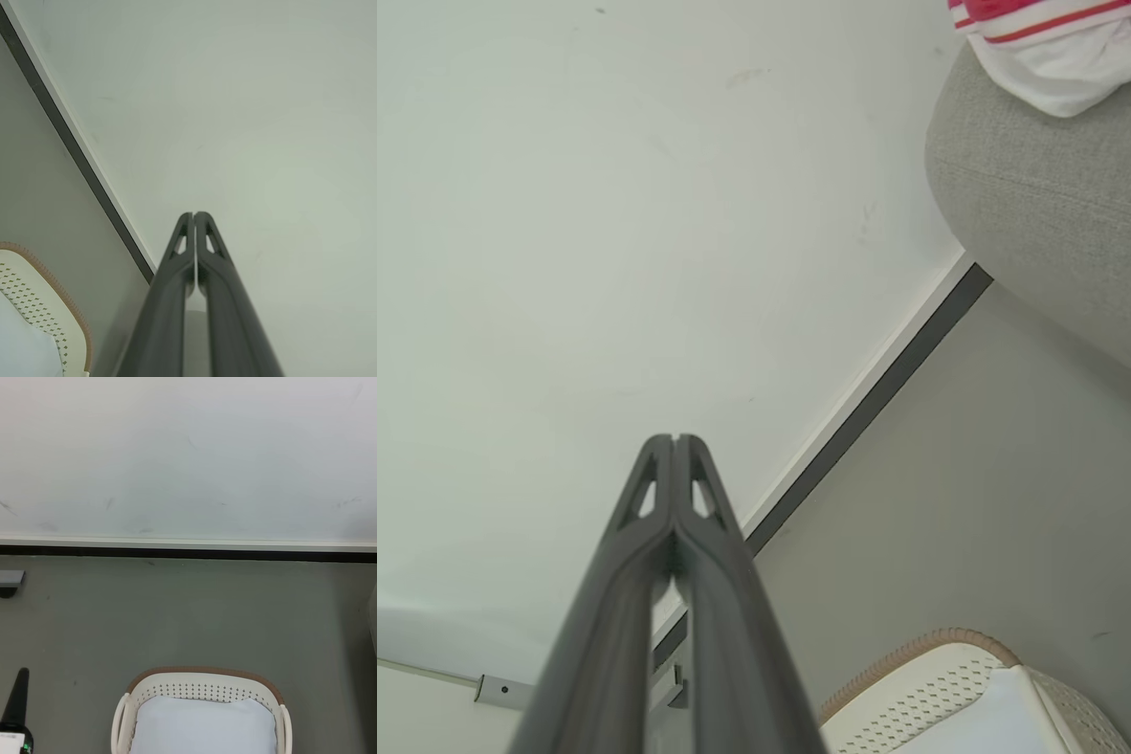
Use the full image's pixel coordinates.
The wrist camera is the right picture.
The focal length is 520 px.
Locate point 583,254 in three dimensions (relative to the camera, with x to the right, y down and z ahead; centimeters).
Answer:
(-22.2, -15.8, 64.4)

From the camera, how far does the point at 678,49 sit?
1.853 ft

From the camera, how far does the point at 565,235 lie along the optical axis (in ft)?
2.067

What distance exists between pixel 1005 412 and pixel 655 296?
0.466 metres

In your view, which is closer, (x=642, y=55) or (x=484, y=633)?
(x=642, y=55)

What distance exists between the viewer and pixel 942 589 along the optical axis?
62.5cm

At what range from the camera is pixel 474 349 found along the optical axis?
0.674 metres

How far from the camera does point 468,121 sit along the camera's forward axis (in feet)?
1.803

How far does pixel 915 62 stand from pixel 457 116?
0.515 meters

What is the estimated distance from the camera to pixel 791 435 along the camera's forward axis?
848 mm

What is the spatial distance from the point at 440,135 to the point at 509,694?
907 millimetres

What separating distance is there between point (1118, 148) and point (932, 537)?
0.524 meters

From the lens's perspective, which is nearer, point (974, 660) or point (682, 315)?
point (974, 660)

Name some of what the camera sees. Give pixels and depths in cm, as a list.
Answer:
- clothing [1069, 42]: 24.9 cm

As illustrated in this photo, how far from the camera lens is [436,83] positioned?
0.527 meters

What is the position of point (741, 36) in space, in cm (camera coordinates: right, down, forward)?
(-1.7, -36.4, 57.2)

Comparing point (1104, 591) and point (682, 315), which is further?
point (682, 315)

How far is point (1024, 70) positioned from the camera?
272mm
